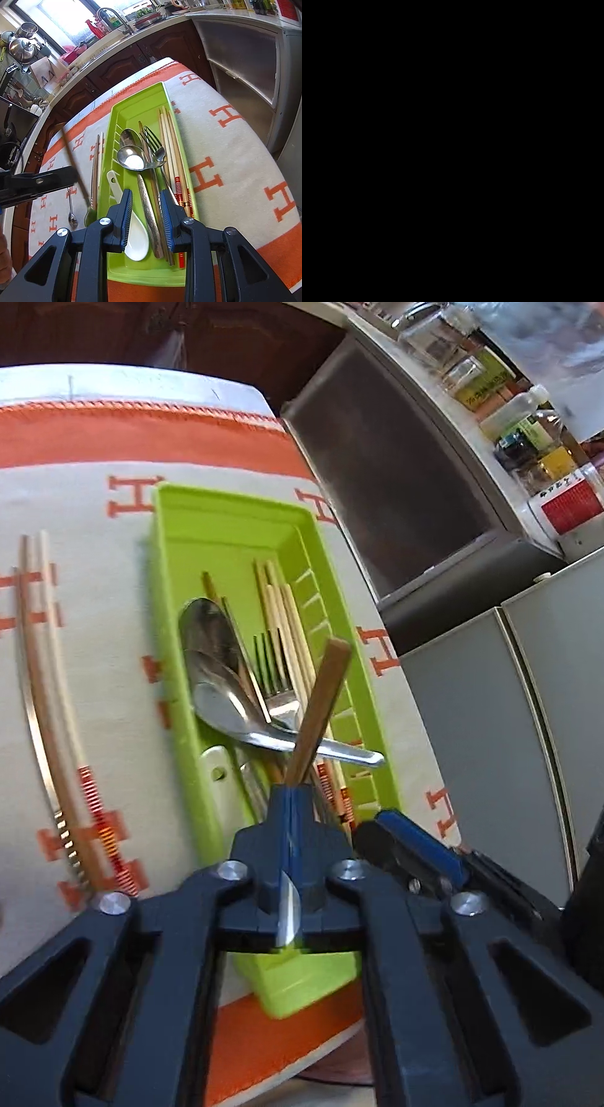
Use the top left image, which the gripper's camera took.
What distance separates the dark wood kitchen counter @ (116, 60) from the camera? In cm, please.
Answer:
Roughly 71.6 cm.
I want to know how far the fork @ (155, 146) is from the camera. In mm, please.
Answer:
About 215 mm from the camera.
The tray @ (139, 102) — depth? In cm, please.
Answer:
Depth: 27.9 cm.
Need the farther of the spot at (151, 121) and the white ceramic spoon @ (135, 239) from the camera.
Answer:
Probably the spot at (151, 121).
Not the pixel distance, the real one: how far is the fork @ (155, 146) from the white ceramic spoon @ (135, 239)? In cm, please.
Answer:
Close to 13.5 cm.
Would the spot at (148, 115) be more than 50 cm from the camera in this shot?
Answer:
no
